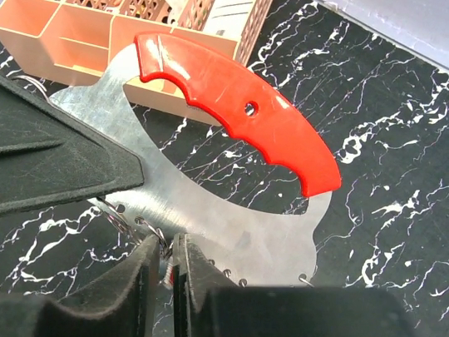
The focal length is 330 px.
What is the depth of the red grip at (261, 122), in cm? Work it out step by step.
True span ≈ 11.3 cm
Edges: (137, 34), (341, 178)
Span in pixels = √((341 − 137)² + (178 − 34)²) = 250 px
Distance from the camera = focal length × true span / span in pixels = 330 × 11.3 / 250 = 14.9 cm
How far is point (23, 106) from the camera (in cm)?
12.6
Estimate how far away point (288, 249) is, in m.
0.16
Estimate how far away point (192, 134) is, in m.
0.44
